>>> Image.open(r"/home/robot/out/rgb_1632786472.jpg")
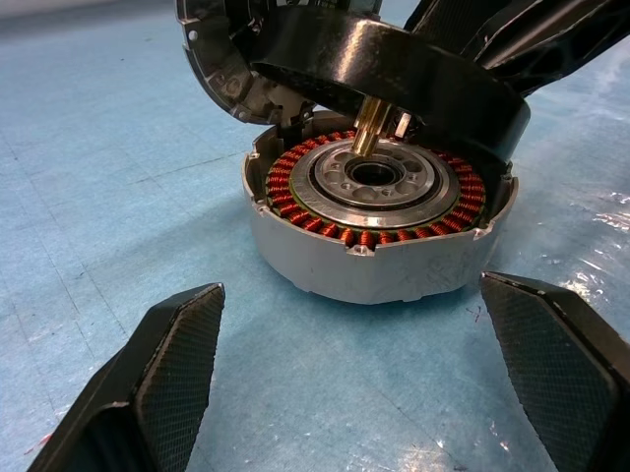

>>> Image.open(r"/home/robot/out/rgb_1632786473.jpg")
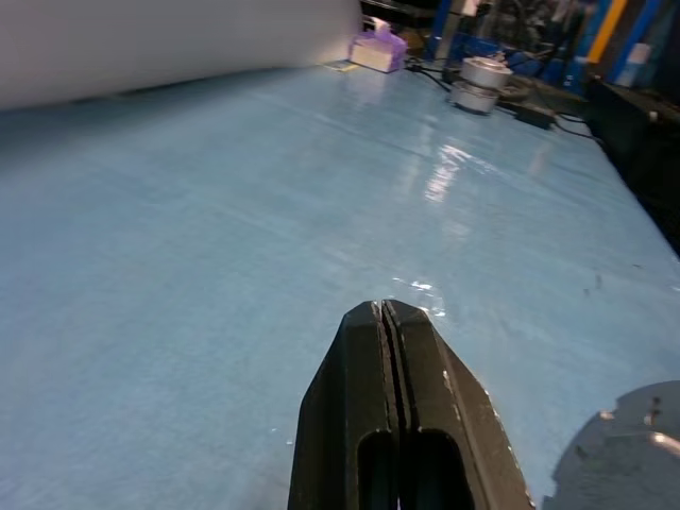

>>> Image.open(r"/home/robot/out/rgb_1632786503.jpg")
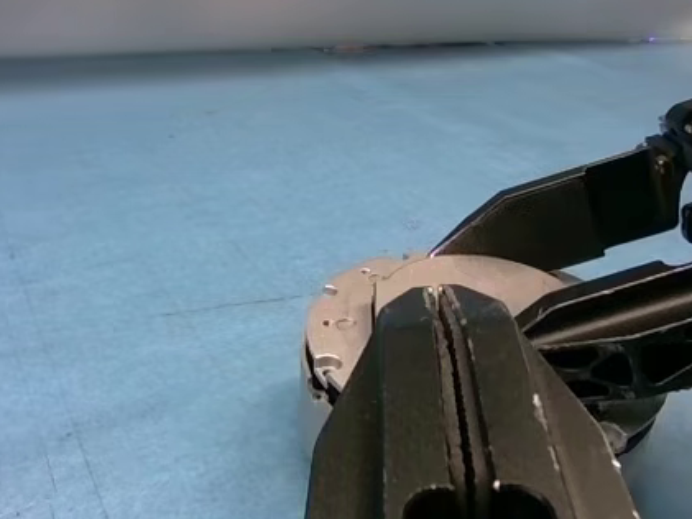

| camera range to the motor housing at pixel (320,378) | 154 millimeters. |
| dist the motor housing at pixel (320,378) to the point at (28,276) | 146 millimeters. |
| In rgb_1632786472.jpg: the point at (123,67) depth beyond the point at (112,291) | 160 millimeters. |
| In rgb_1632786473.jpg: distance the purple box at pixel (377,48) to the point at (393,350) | 863 millimeters. |
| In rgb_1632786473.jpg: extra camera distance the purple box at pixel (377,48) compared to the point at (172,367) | 613 millimeters. |
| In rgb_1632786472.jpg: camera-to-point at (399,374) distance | 111 millimeters. |
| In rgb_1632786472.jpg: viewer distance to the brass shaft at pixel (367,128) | 116 millimeters. |
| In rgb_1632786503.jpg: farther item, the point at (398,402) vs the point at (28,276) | The point at (28,276). |
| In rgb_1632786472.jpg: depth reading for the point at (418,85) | 84 millimeters. |
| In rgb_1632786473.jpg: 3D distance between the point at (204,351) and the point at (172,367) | 18 millimeters. |
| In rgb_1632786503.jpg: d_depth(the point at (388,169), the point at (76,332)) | 137 millimeters. |
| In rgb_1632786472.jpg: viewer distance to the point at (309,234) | 108 millimeters. |
